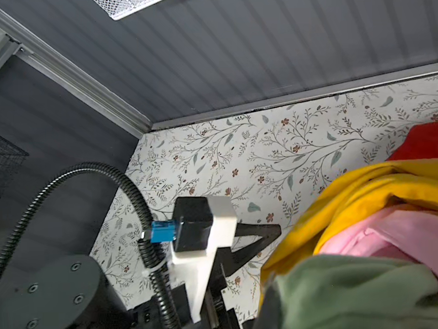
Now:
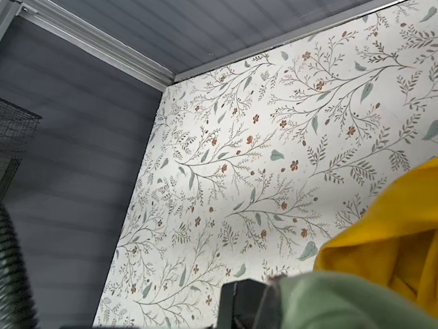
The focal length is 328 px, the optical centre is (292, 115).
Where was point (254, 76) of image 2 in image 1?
[235, 134]
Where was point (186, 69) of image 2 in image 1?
[166, 119]
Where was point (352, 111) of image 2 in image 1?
[323, 173]
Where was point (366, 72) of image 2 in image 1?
[336, 142]
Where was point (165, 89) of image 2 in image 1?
[142, 136]
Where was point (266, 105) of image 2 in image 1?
[246, 161]
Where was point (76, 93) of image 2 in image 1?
[56, 132]
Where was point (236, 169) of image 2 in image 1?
hidden
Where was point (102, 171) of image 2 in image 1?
[69, 212]
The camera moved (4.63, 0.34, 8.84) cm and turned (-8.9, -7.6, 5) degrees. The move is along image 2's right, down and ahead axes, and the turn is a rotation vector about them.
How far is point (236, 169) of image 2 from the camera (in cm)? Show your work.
In image 1: hidden, so can't triangulate
Depth by eye ≈ 60.6 cm
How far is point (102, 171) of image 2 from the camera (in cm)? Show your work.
In image 1: (69, 212)
Lens distortion: small, but non-square pixels can throw off triangulation
Depth by eye ≈ 80.1 cm
